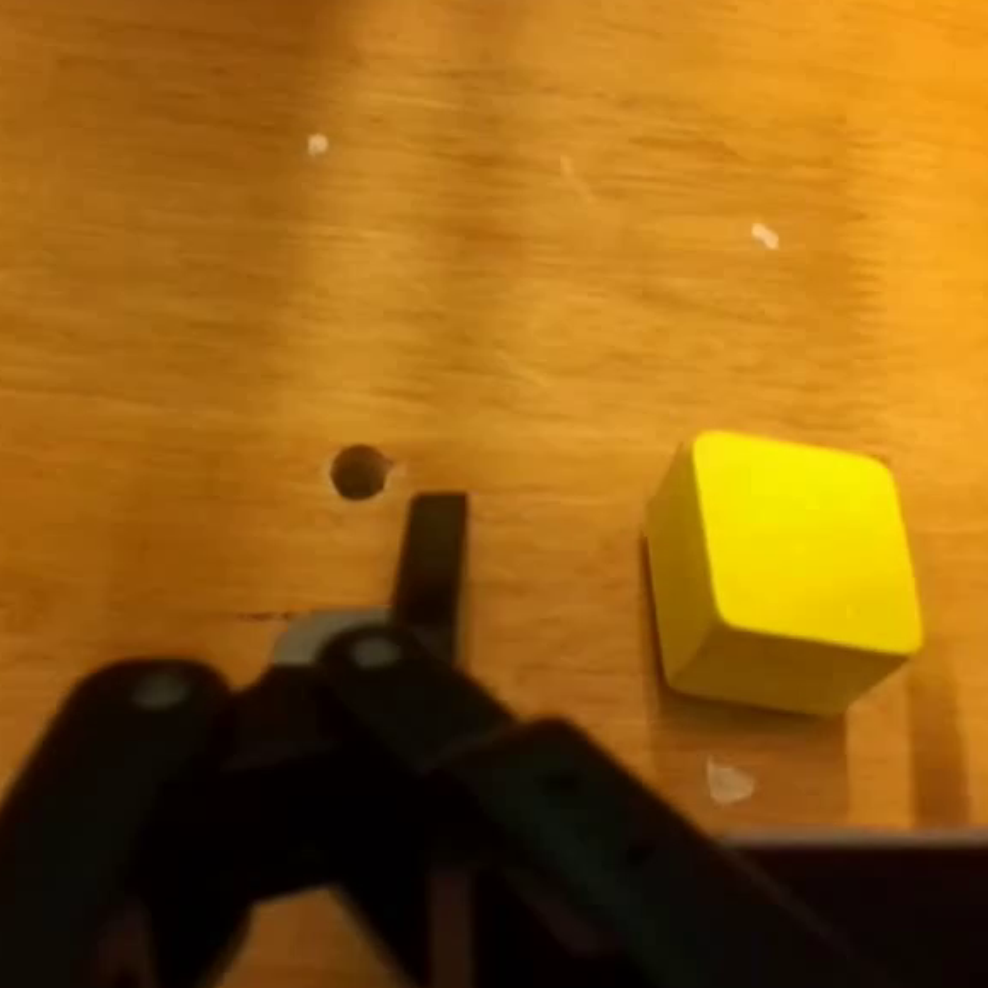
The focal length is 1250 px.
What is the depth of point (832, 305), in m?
0.240
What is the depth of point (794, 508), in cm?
19.9
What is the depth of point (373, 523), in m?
0.216
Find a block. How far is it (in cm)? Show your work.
Pixel: (813, 544)
Edges: (645, 555), (917, 595)
Apparent size = sqrt((917 - 645)^2 + (595 - 555)^2) = 275 px
Real size ≈ 4.4 cm
Depth = focal length * real size / apparent size = 1250 * 4.4 / 275 = 20.0 cm
